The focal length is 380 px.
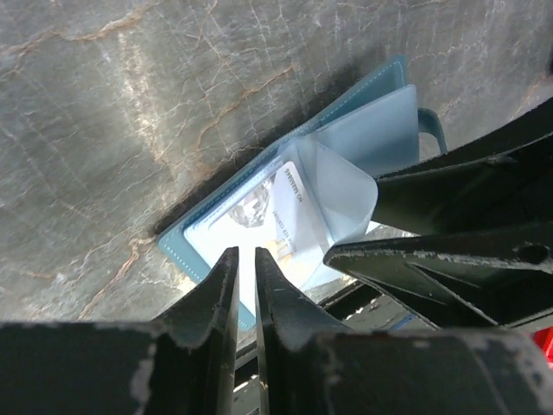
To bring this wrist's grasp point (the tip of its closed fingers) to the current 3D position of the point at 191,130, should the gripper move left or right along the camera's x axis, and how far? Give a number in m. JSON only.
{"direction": "left", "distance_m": 0.026}

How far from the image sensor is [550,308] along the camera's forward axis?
15.1 cm

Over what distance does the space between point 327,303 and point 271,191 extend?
138 mm

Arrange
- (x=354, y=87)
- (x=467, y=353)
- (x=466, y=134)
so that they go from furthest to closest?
(x=466, y=134) → (x=354, y=87) → (x=467, y=353)

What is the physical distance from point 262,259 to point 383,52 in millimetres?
154

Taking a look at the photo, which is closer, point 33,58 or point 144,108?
point 33,58

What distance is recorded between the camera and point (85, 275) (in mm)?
162

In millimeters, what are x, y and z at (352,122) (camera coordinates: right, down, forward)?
(39, -45, 201)

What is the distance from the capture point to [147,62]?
142 millimetres

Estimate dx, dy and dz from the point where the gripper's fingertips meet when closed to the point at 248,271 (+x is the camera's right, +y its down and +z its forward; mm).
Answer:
(-4, 18, 65)

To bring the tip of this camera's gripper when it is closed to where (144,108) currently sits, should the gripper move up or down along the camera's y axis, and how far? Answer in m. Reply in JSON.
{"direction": "up", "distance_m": 0.059}

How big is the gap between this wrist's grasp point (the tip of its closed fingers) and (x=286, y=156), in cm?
6.2

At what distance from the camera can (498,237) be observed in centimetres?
14.9

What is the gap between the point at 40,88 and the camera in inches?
4.88

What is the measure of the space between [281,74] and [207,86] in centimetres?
4.0

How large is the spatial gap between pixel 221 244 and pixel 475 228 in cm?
13.3

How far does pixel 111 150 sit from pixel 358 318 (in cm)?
25.7

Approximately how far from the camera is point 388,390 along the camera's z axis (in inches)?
1.21

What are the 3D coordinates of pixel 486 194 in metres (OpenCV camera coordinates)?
(0.104, -0.006, 0.192)

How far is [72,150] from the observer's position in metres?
0.138

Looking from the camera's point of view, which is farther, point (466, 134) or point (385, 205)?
point (466, 134)

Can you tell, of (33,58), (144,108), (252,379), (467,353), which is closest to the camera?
(467,353)

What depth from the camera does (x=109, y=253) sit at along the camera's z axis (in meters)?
0.165

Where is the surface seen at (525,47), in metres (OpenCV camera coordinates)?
(0.197, -0.126, 0.308)

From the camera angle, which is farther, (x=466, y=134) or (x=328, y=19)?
(x=466, y=134)

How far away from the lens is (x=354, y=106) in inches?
8.15

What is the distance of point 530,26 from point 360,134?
20.0cm
